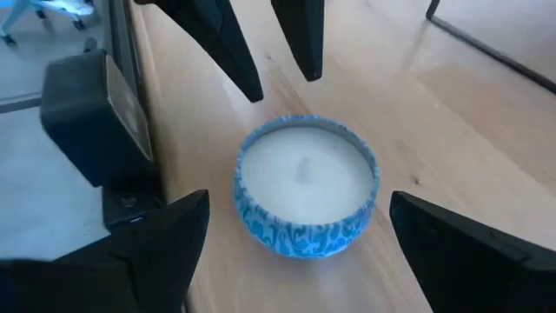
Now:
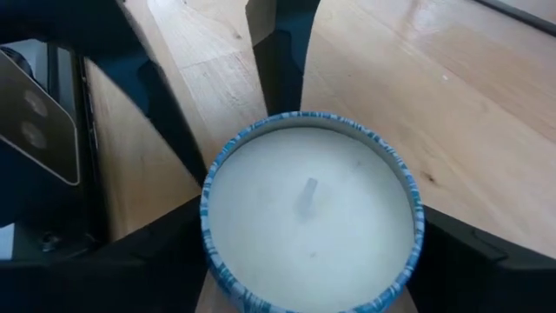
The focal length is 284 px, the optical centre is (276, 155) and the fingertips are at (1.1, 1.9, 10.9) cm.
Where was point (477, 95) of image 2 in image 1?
[461, 121]
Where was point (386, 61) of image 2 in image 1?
[389, 87]
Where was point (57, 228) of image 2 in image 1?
[134, 191]
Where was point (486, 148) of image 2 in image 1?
[462, 163]
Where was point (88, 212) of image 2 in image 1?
[155, 182]
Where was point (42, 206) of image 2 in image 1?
[128, 174]
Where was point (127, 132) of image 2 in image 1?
[180, 127]
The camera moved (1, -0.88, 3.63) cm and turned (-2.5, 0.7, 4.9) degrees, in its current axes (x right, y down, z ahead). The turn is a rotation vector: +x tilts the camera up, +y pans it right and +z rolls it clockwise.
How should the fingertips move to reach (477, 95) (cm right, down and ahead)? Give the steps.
Match in image 1: (461, 121)
Lens distortion: small
Corrected for the turn = (461, 121) rotated by (2.5, -0.7, -4.9) degrees = (453, 93)
Parallax in x = 453 − 477 = -24 px
Pixels from centre = 453 − 276 = 177 px
Depth = (focal length × move right − pixels from centre × move ahead) / parallax = (284 × 1 − 177 × 3.63) / (-24) = (284 − 642.51) / (-24) = -358.51 / (-24) = 14.9 cm
Right of the camera = (x − centre x) × depth / focal length = (477 − 276) × 14.9 / 284 = 10.5 cm
Down from the camera = (y − centre y) × depth / focal length = (95 − 155) × 14.9 / 284 = -3.1 cm
From the fingertips = (right, down, depth) − fingertips = (10.5, -3.1, 14.9) − (1.1, 1.9, 10.9) = (9.4, -5.0, 4.0) cm
If I closed now, would that point be between the fingertips? no
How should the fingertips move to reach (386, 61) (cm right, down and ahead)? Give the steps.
Match in image 1: (389, 87)
Lens distortion: small
Corrected for the turn = (389, 87) rotated by (2.5, -0.7, -4.9) degrees = (380, 65)
Parallax in x = 380 − 386 = -6 px, too small to triangulate
Depth ≈ 16.9 cm
Right of the camera = (x − centre x) × depth / focal length = (386 − 276) × 16.9 / 284 = 6.5 cm
Down from the camera = (y − centre y) × depth / focal length = (61 − 155) × 16.9 / 284 = -5.6 cm
From the fingertips = (right, down, depth) − fingertips = (6.5, -5.6, 16.9) − (1.1, 1.9, 10.9) = (5.4, -7.5, 6.0) cm
If I closed now, would that point be between the fingertips? no
